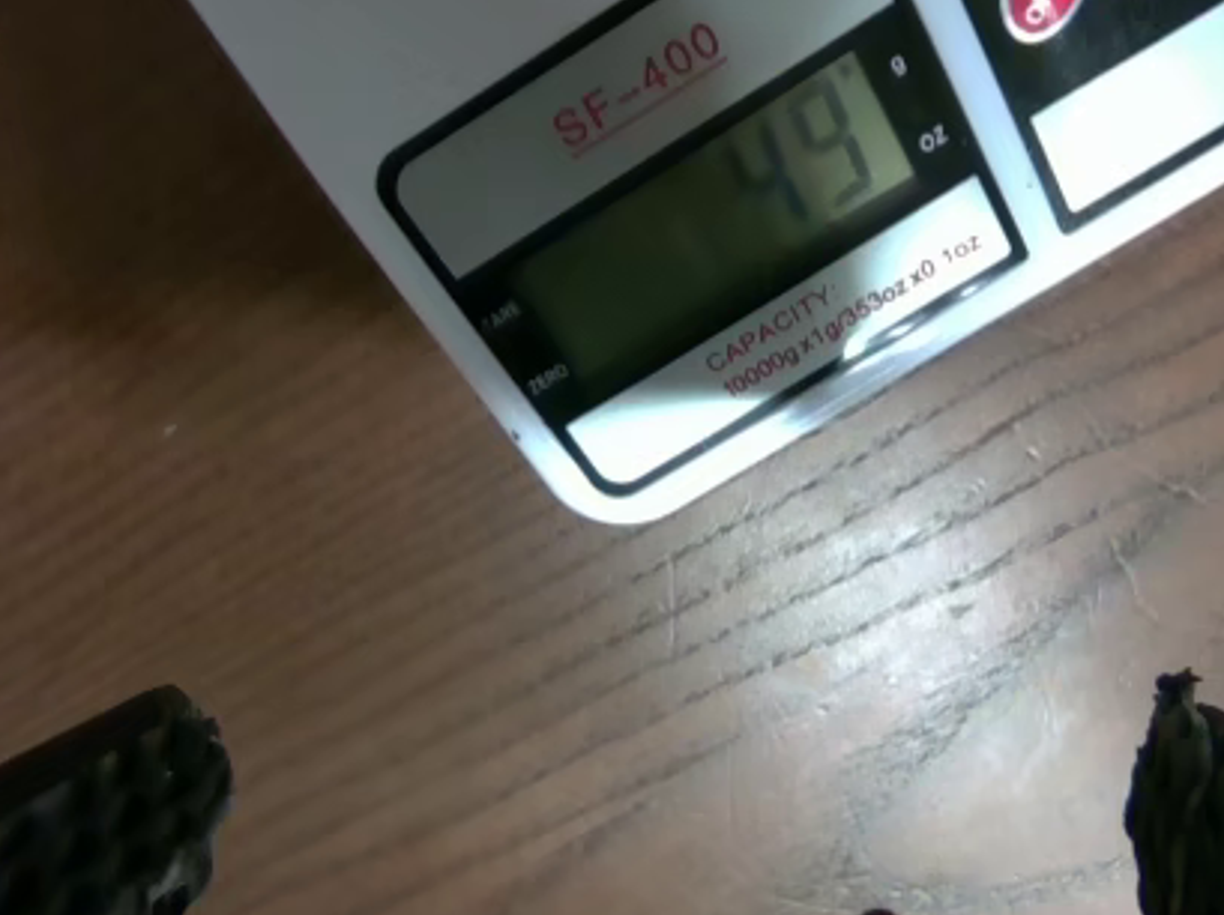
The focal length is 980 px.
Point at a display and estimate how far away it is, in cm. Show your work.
Location: (674, 255)
Edges: (550, 336), (889, 122)
Span in the image = √((889 - 550)² + (336 - 122)²) = 401 px
Physical span ≈ 5.2 cm
Distance = focal length · physical span / span in the image = 980 · 5.2 / 401 = 12.7 cm
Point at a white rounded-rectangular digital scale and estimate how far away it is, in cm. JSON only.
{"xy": [722, 127], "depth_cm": 12.2}
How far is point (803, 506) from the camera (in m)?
0.160
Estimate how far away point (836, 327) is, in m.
0.134
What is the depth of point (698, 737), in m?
0.171
